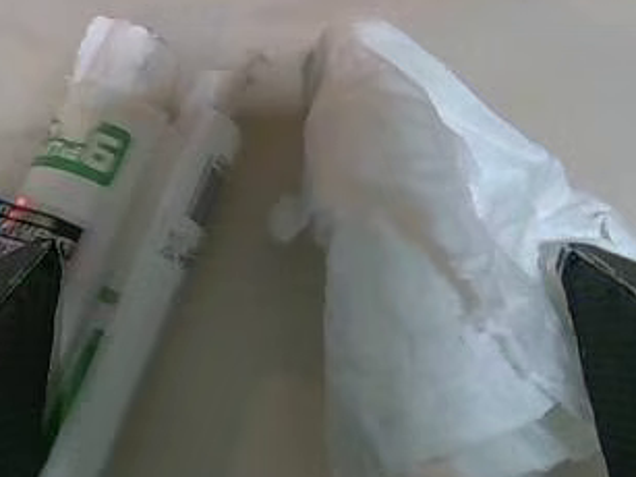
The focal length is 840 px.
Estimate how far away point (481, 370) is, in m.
0.10
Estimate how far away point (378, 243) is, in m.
0.10
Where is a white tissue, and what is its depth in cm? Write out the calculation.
Location: (434, 202)
Edges: (328, 280), (615, 217)
Span in pixels = √((615 - 328)² + (280 - 217)²) = 294 px
Physical span ≈ 3.8 cm
Distance = focal length · physical span / span in pixels = 840 · 3.8 / 294 = 10.9 cm
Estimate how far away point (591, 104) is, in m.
0.13
